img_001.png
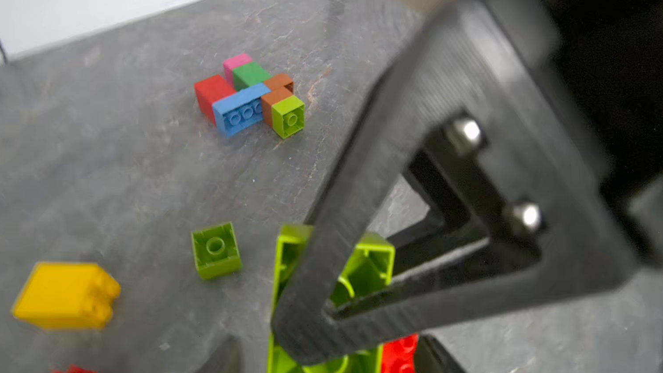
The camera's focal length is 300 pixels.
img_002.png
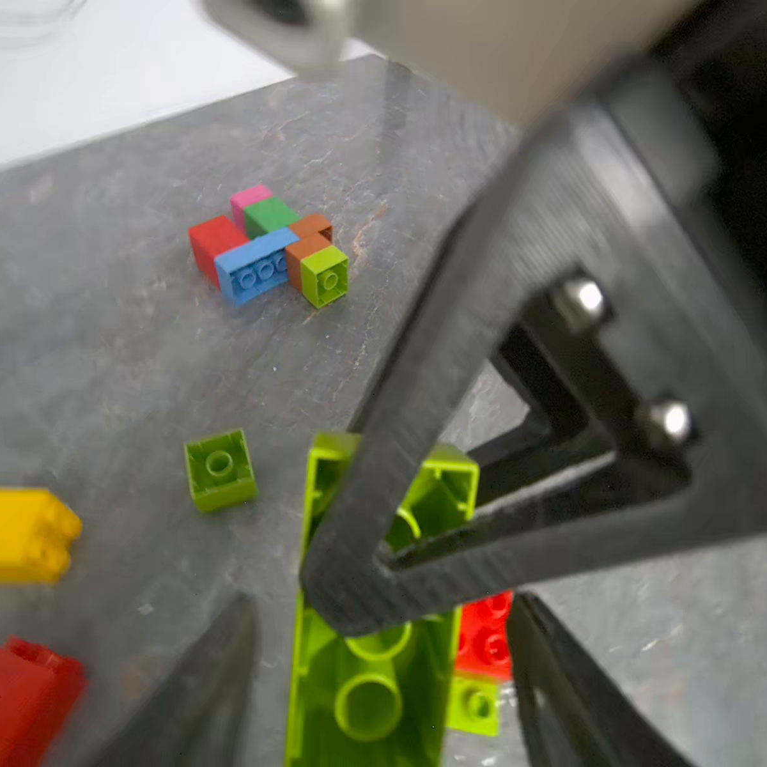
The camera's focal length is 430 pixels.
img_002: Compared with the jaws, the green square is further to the left in the image.
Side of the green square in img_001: left.
